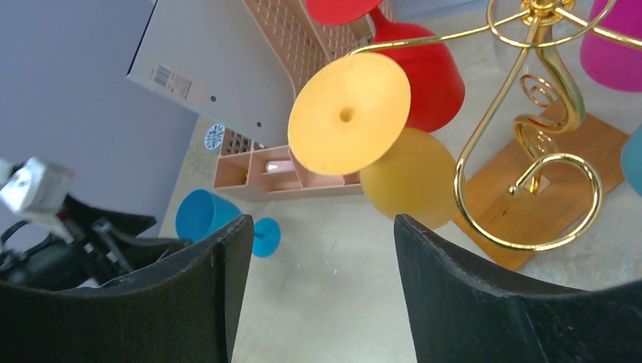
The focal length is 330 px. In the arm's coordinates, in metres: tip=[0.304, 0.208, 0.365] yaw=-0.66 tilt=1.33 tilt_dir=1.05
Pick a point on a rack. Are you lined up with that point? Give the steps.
Rack: at (576, 104)
Where the gripper would land if lowered straight down: (458, 289)
Gap right in the image: about 0.128 m
Gap up in the image: about 0.088 m
Image right, in the arm's axes = (cos(yaw), sin(yaw)) = (cos(-0.66), sin(-0.66)) = (0.790, -0.613)
Image up, in the arm's axes = (-sin(yaw), cos(yaw)) = (0.613, 0.790)
Move = gap right * image right + gap up * image up = 0.128 * (0.790, -0.613) + 0.088 * (0.613, 0.790) = (0.155, -0.009) m
New position = tip + move = (0.304, 0.208) + (0.155, -0.009) = (0.459, 0.199) m
Distance to move = sqrt(0.155^2 + (-0.009)^2) = 0.155 m
Lined up (within 0.02 m)? 0.155 >= 0.02, so no
